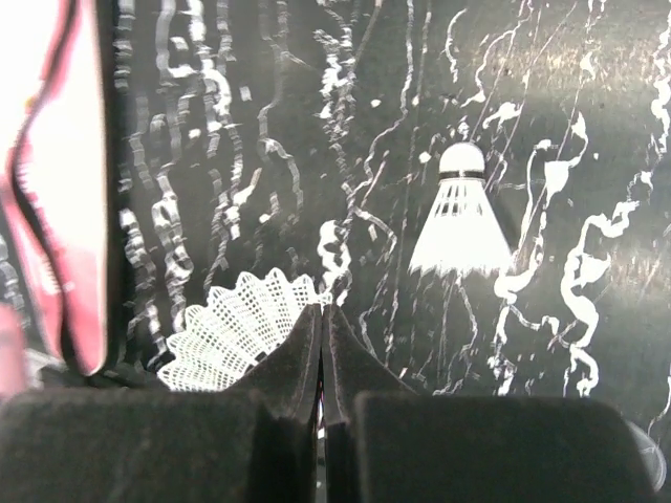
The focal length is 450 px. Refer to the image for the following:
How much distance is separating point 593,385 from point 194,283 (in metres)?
0.327

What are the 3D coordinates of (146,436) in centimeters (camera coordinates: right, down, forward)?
(-1.3, 1.3, 3.1)

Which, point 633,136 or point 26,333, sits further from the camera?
point 26,333

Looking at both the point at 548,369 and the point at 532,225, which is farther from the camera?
the point at 548,369

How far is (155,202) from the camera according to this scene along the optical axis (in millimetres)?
405

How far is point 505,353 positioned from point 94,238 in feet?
1.238

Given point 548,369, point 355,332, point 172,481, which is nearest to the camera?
point 172,481

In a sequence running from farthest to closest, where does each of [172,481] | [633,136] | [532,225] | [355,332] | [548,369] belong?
[355,332] → [548,369] → [532,225] → [633,136] → [172,481]

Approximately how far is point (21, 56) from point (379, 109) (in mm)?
335

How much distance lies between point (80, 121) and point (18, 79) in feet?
0.260

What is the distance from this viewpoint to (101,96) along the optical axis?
0.378 m

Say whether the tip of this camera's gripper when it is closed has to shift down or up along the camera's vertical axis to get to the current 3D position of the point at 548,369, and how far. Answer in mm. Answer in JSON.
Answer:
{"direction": "down", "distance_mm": 59}

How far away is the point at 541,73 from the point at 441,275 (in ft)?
0.455

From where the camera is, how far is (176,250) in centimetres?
41.2

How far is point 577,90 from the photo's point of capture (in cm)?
25.6

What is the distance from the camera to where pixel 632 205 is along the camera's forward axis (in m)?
0.261

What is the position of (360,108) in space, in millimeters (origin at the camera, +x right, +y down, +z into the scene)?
(16, -96, 307)

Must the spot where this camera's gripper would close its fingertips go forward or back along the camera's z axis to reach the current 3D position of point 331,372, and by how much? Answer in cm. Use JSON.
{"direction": "back", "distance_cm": 6.0}

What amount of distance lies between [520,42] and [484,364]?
210mm

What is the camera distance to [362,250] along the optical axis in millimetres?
337

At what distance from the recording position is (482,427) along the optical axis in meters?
0.032

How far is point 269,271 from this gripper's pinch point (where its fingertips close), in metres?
0.231

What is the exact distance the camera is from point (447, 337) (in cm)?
33.0

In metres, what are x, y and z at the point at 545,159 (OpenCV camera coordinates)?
(0.125, -0.055, 0.272)

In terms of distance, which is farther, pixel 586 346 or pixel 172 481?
pixel 586 346

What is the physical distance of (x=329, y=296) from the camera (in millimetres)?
360

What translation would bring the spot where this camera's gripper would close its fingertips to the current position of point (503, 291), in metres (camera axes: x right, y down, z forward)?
(0.117, 0.006, 0.156)
